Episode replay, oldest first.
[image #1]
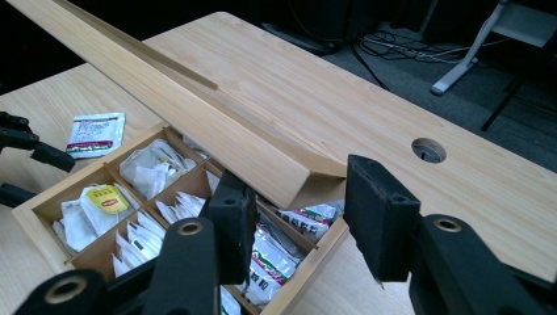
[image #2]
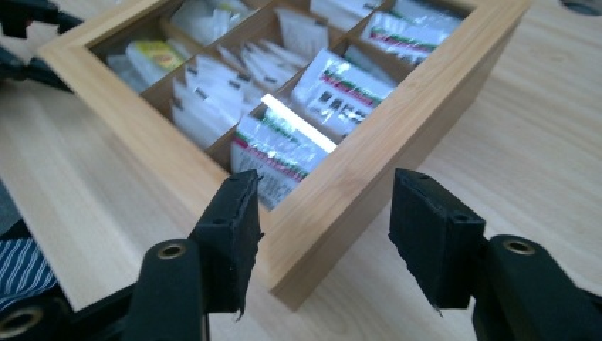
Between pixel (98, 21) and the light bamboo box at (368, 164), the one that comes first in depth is the light bamboo box at (368, 164).
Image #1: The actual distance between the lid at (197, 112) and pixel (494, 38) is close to 90 in.
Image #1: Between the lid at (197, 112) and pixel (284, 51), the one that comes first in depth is the lid at (197, 112).
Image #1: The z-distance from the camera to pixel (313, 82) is 20 in.
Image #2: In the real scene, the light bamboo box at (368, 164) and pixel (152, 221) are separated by 7 in, point to point.
